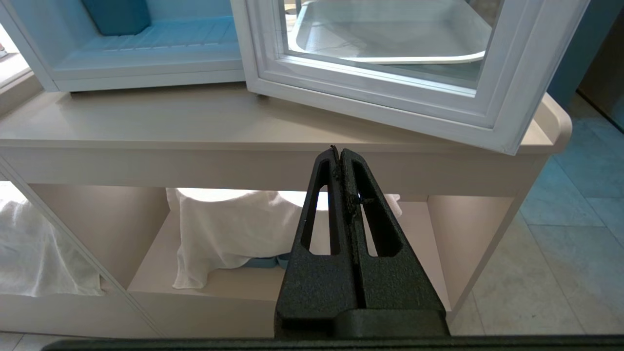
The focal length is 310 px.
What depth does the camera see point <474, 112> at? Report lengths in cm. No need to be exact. 33 cm
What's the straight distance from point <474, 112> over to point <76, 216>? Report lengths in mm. 764 mm
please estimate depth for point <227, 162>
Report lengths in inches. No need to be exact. 18 in
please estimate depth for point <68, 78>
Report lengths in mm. 519 mm
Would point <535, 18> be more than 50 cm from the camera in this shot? no
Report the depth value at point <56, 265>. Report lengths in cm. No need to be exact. 82 cm
